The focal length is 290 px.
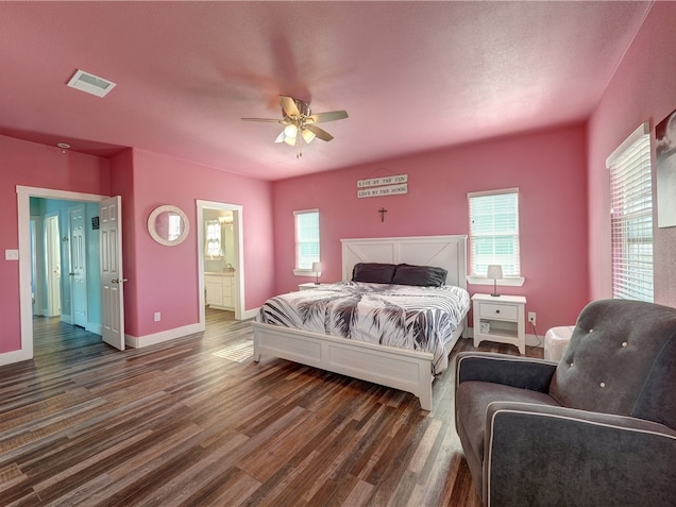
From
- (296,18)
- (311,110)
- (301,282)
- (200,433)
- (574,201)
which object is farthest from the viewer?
(301,282)

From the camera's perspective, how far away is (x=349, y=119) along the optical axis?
3.06m

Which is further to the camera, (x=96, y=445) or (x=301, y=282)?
(x=301, y=282)

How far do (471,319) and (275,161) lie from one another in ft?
12.1

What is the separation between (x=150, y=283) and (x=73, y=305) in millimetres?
2255

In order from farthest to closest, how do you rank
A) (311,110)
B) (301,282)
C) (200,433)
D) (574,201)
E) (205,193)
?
(301,282) > (205,193) > (574,201) > (311,110) > (200,433)

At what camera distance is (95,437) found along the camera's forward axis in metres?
2.00

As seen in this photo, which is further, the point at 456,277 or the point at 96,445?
the point at 456,277

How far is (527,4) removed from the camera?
1.63 metres

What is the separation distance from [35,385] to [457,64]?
186 inches

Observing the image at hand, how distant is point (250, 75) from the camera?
7.33 feet

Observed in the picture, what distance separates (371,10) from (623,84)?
2.02m

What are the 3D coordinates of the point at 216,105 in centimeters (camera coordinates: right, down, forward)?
(-114, -139, 270)

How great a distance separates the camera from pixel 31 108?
8.78 ft

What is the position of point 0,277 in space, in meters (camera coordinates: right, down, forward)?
(-3.89, 0.28, 3.32)

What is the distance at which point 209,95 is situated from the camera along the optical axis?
8.24ft

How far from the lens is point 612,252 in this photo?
8.34ft

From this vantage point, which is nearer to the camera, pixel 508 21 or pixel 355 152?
pixel 508 21

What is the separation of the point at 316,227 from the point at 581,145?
157 inches

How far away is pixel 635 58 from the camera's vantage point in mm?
1936

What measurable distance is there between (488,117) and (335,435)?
334 centimetres

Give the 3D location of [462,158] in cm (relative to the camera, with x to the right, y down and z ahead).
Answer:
(174, -132, 401)

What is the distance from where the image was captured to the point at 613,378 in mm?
1252
